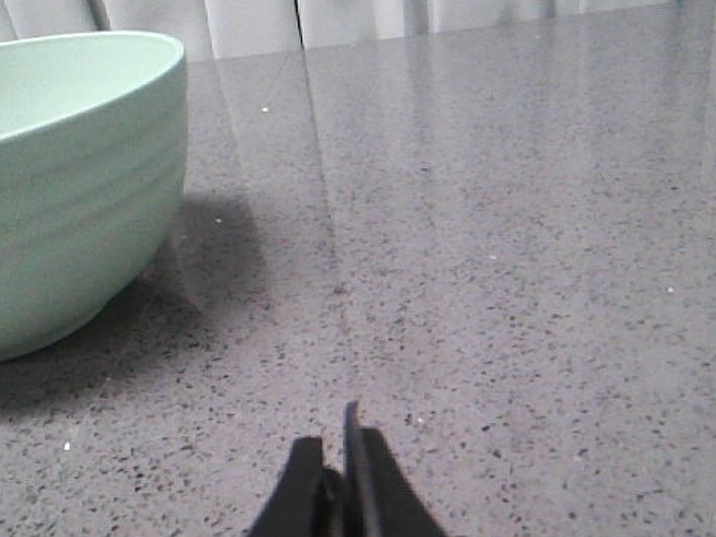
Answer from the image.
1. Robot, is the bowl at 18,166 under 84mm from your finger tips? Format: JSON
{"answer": false}
